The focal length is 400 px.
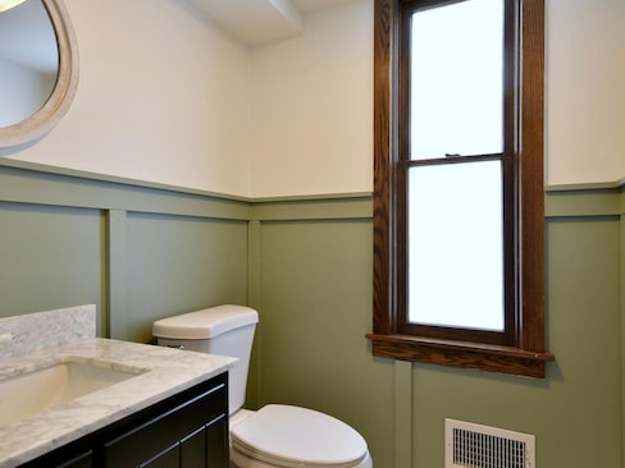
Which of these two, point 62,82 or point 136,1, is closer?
point 62,82

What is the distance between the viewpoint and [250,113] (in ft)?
6.79

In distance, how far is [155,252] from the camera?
1504mm

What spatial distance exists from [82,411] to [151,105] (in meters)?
1.15

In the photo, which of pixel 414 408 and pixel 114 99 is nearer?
pixel 114 99

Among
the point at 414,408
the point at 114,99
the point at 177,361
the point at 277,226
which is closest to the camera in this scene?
the point at 177,361

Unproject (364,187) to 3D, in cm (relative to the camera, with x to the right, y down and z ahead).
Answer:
(23, -21, 180)

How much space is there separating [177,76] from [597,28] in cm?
159

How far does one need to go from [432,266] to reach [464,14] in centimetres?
108

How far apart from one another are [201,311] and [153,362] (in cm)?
60

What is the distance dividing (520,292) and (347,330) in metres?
0.73

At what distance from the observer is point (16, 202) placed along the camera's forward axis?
1091 millimetres

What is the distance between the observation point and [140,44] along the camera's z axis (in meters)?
1.47

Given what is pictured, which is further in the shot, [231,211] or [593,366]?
[231,211]

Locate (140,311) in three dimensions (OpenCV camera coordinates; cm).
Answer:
(-64, 29, 144)

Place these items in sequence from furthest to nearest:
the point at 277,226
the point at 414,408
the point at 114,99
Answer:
the point at 277,226
the point at 414,408
the point at 114,99

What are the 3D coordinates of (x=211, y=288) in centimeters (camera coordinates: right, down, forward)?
(-46, 25, 179)

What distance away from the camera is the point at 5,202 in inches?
42.2

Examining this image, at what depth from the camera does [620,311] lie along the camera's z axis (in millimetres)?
1413

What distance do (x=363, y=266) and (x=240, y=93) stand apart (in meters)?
1.06

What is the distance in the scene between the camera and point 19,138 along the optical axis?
108 cm

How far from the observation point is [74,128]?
125 centimetres

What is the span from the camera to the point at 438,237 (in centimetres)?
175
